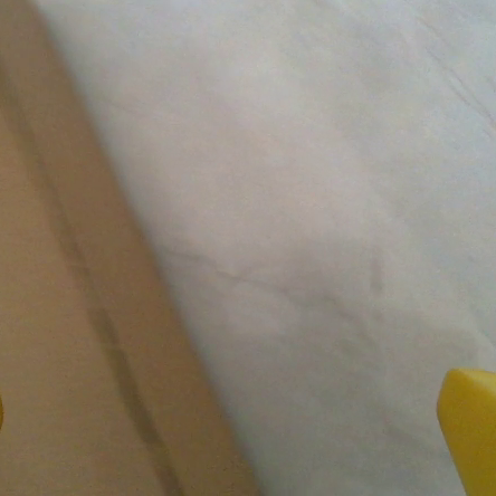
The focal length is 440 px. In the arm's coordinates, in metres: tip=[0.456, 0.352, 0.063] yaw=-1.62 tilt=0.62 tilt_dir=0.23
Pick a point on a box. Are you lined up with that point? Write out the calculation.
Box: pixel (7, 260)
Where the gripper would land if lowered straight down: (245, 362)
Gap right in the image ≈ -0.088 m
Gap up in the image ≈ 0.033 m
Image right, in the arm's axes = (cos(yaw), sin(yaw)) = (cos(-1.62), sin(-1.62)) = (-0.049, -0.999)
Image up, in the arm's axes = (-sin(yaw), cos(yaw)) = (0.999, -0.049)
Move = gap right × image right + gap up × image up = -0.088 × (-0.049, -0.999) + 0.033 × (0.999, -0.049) = (0.037, 0.086) m
Target = tip + move = (0.456, 0.352) + (0.037, 0.086) = (0.493, 0.438) m
Length of the move = √(0.037² + 0.086²) = 0.094 m
Lined up (within 0.02 m)? 0.094 ≥ 0.02, so no
